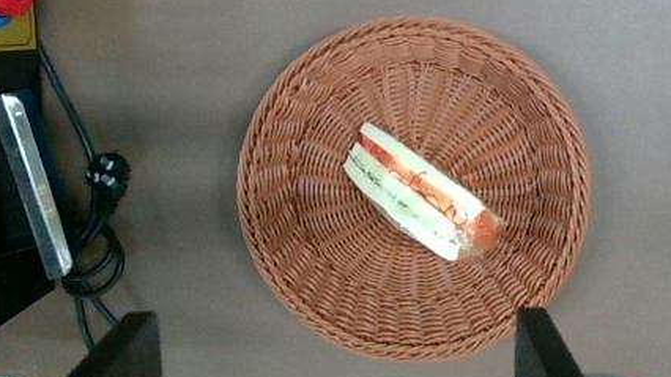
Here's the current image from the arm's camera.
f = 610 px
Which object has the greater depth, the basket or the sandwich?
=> basket
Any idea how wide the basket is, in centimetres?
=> 29.6
